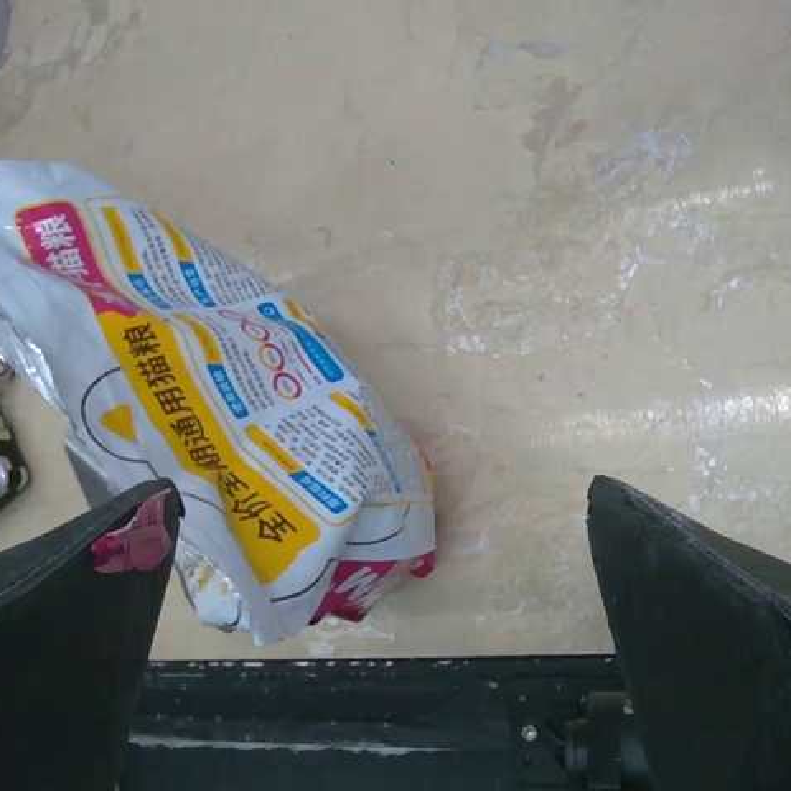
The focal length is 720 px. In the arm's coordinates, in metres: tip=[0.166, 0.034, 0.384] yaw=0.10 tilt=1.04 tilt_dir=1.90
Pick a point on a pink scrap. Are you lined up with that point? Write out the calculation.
Pink scrap: at (139, 541)
Going straight down, the gripper lands at: (581, 533)
Gap right in the image ≈ -0.029 m
Gap up in the image ≈ -0.002 m
Image right, in the arm's axes = (cos(yaw), sin(yaw)) = (cos(0.10), sin(0.10)) = (0.995, 0.100)
Image up, in the arm's axes = (-sin(yaw), cos(yaw)) = (-0.100, 0.995)
Move = gap right · image right + gap up · image up = -0.029 · (0.995, 0.100) + (-0.002) · (-0.100, 0.995) = (-0.029, -0.005) m
Goal = tip + move = (0.166, 0.034) + (-0.029, -0.005) = (0.137, 0.029) m
Length of the move = √((-0.029)² + (-0.005)²) = 0.029 m
Lined up (within 0.02 m)? 0.029 ≥ 0.02, so no
